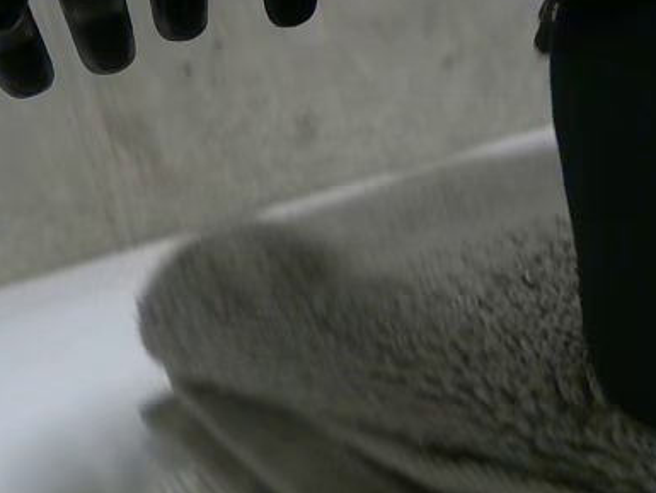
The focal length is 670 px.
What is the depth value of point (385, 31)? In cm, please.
74.4 cm
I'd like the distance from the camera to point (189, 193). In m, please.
0.654 m
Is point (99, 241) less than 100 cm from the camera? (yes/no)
yes
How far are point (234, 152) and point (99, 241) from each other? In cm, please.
15.8 cm
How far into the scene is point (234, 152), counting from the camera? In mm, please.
672 mm
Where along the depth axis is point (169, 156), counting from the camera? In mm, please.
640 mm
